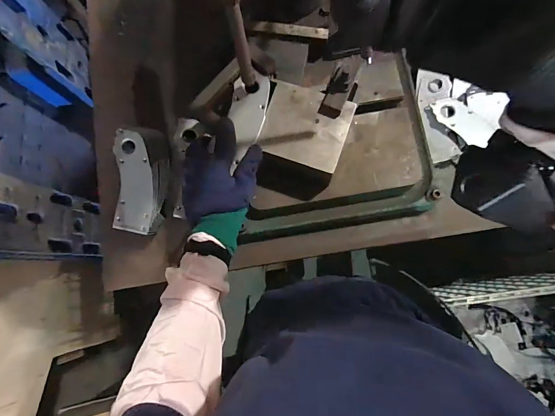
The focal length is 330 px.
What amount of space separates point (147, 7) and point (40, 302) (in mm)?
782

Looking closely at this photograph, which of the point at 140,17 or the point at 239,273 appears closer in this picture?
the point at 140,17

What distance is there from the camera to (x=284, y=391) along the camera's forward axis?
0.245m

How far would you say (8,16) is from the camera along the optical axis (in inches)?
25.51

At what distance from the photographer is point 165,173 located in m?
0.614

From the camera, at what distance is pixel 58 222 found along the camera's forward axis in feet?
2.417

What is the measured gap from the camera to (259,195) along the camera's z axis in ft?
1.824

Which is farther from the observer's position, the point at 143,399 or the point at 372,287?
the point at 372,287

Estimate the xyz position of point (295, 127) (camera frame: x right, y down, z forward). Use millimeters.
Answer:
(27, -122, 499)

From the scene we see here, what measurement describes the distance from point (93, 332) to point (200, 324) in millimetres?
994

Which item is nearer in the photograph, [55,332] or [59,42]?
[59,42]

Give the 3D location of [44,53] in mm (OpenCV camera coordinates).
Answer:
(-515, -341, 727)

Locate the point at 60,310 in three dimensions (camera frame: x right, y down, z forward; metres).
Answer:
(-0.614, 0.288, 0.931)

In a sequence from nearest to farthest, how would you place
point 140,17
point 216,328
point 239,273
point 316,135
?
point 216,328, point 316,135, point 140,17, point 239,273

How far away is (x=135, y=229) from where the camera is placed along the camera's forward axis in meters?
0.569

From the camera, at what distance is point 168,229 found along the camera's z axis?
25.02 inches

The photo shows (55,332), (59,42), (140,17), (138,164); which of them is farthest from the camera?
(55,332)

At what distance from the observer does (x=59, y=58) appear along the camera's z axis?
30.50 inches

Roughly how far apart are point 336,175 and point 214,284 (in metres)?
0.275

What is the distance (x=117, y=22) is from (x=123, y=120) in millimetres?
208

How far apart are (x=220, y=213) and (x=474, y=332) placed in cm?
102.2

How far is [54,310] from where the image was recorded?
0.916 meters

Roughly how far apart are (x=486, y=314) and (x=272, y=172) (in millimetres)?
898
